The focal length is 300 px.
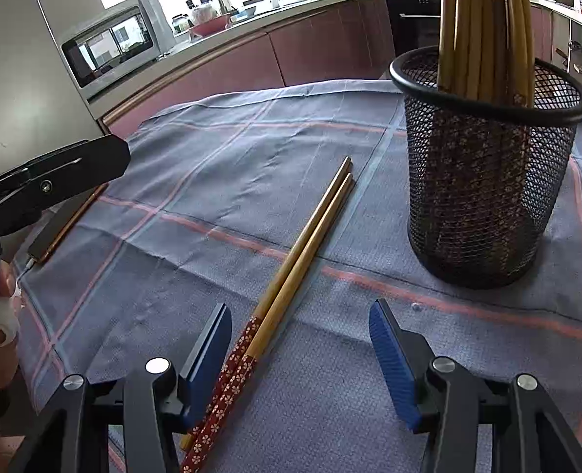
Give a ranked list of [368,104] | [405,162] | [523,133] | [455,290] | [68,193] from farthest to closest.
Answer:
[368,104] > [405,162] > [455,290] > [68,193] > [523,133]

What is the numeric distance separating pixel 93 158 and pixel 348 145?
0.650 feet

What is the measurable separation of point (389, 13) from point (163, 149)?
7.235ft

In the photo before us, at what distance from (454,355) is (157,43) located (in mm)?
1053

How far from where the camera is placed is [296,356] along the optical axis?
0.442 feet

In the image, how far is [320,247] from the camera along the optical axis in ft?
0.580

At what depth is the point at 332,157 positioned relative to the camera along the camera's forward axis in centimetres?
23.6

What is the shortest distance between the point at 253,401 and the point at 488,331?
11.4cm

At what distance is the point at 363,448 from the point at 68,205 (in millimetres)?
435

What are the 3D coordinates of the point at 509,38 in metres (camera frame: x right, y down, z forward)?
(0.103, -0.094, 0.090)

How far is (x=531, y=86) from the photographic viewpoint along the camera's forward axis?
0.299 feet

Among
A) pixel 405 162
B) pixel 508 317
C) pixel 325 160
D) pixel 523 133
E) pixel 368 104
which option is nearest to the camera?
pixel 523 133

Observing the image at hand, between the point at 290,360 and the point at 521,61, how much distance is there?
18.1 cm

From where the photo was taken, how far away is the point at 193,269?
0.635 ft

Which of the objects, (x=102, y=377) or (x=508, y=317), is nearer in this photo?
(x=508, y=317)

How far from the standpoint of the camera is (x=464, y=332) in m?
0.115

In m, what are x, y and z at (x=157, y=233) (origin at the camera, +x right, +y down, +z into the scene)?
(-0.111, -0.002, 0.231)

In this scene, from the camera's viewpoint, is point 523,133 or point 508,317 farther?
point 508,317

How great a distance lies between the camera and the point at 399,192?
190 mm

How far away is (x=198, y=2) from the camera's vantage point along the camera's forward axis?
1308mm

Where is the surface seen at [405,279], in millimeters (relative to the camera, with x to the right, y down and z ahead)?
(59, 22, 145)

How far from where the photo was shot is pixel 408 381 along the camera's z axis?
0.072 meters

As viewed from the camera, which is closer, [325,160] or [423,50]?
[423,50]
